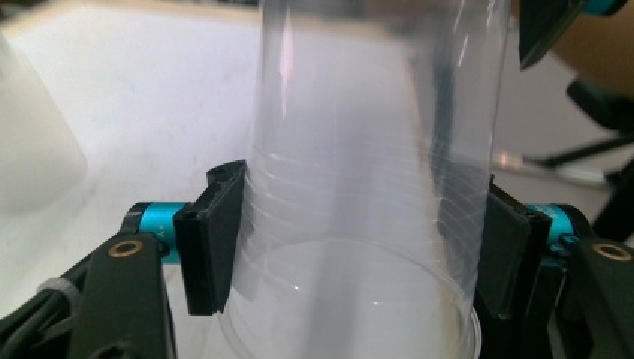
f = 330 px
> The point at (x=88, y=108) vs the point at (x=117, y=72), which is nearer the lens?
The point at (x=88, y=108).
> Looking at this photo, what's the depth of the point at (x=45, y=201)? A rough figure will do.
Approximately 0.24 m.
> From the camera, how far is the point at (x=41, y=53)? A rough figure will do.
Approximately 0.40 m.
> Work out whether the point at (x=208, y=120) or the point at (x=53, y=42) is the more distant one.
The point at (x=53, y=42).
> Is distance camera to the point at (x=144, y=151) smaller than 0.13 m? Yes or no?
No.
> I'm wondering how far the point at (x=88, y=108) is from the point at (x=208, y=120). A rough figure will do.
Approximately 0.12 m.
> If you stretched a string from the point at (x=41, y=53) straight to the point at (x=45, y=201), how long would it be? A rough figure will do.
Approximately 0.27 m.
